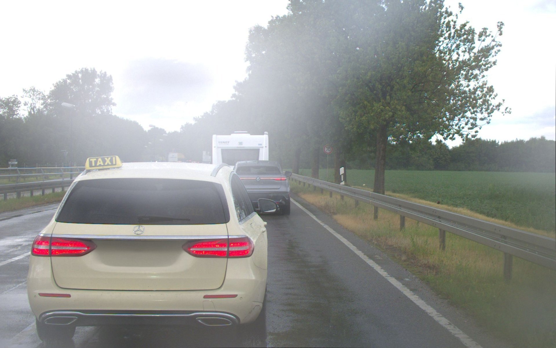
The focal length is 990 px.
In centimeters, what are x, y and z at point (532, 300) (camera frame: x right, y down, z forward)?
(270, 136, 1045)

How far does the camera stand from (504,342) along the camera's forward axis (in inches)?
326

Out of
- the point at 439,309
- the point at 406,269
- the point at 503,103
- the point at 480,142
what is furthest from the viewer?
the point at 503,103

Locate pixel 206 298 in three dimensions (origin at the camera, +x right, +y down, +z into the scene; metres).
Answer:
(-0.49, 0.89, 6.96)

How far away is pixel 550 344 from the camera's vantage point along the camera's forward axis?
25.7 feet

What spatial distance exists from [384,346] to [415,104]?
41448mm

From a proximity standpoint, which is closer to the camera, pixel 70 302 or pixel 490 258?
pixel 70 302

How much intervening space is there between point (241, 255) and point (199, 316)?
0.53 meters

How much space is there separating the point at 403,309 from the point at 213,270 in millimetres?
3728

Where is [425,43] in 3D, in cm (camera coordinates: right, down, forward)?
(656, -551, 4354)

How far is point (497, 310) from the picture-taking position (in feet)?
31.3

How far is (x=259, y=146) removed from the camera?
39.8m

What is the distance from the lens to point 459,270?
13.1 m

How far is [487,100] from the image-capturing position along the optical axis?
43.4 m

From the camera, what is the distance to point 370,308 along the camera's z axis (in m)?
10.2

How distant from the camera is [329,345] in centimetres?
813

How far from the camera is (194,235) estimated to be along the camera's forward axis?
703 cm

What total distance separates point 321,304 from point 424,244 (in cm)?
619

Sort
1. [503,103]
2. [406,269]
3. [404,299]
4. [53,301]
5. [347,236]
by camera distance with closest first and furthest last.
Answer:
[53,301]
[404,299]
[406,269]
[347,236]
[503,103]

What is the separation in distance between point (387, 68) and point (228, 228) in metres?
36.1

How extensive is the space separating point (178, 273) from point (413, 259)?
827 cm

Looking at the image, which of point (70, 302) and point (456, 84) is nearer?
point (70, 302)
